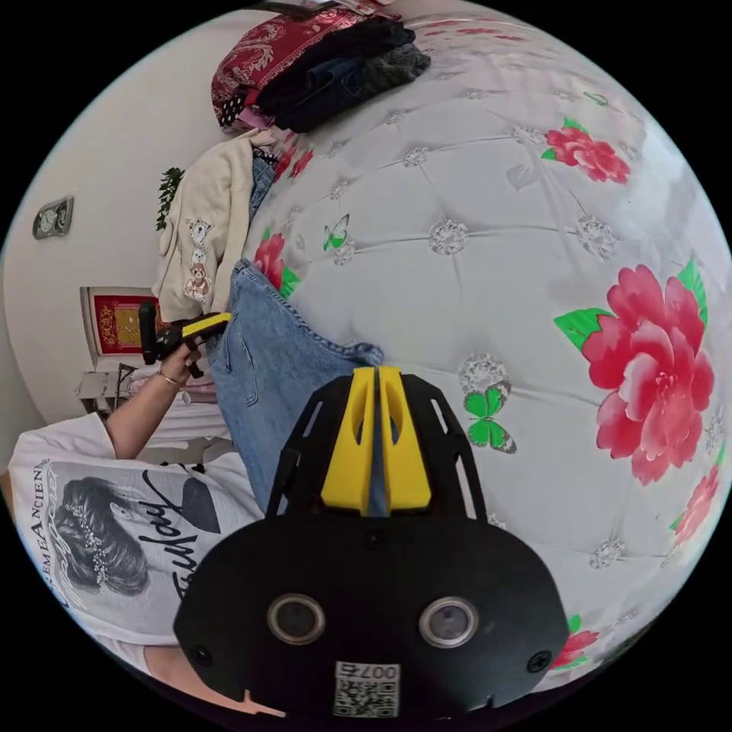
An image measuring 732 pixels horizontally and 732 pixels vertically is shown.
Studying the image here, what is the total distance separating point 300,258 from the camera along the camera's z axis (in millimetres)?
307

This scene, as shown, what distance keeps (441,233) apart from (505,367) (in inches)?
5.23

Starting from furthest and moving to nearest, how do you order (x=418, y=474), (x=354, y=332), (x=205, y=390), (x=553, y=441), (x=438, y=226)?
(x=205, y=390) > (x=354, y=332) > (x=438, y=226) > (x=553, y=441) > (x=418, y=474)

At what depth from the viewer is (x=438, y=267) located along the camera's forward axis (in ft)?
0.565

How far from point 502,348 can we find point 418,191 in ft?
0.609

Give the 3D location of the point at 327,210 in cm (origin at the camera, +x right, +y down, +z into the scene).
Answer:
(-6.5, -25.2, 26.9)

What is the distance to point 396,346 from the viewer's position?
202 millimetres

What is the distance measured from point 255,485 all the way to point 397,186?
1.781 feet

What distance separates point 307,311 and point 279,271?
142 millimetres

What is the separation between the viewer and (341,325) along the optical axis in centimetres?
24.7

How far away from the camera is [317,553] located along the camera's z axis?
0.135 ft

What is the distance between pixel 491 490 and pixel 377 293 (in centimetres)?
21.4

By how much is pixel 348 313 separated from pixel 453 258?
0.128 meters

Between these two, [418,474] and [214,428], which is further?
[214,428]

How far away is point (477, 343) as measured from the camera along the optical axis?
0.156 metres

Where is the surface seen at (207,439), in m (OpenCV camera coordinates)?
(-1.268, 0.505, 1.352)

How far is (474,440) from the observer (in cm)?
15.8

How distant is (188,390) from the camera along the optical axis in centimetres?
117.4

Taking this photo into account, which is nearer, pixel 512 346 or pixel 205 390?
pixel 512 346

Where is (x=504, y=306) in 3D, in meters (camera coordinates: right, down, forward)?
(0.103, -0.052, 0.141)

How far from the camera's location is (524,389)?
13.4 centimetres

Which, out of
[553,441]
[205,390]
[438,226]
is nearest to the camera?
[553,441]
